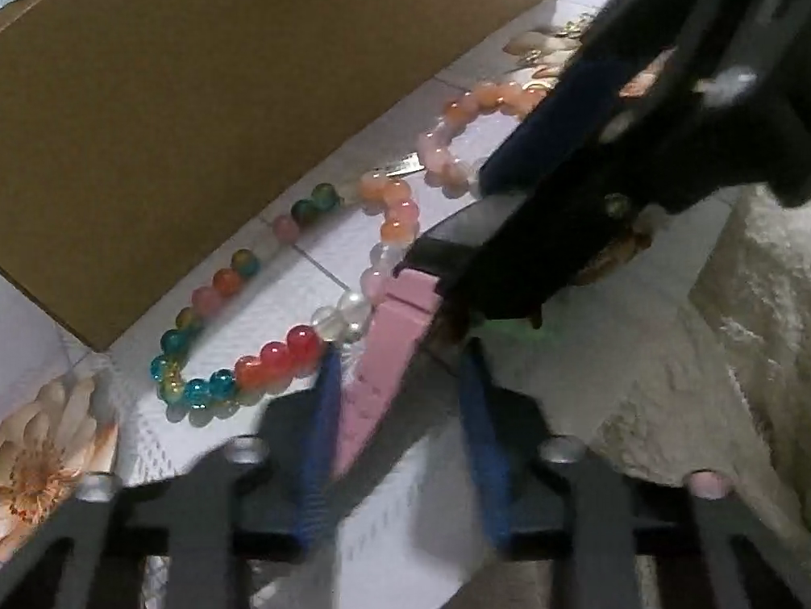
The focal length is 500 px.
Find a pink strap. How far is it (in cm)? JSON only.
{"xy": [385, 349], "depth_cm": 10.9}
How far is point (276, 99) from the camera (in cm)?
16.1
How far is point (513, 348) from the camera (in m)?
0.125
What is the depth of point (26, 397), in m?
0.151
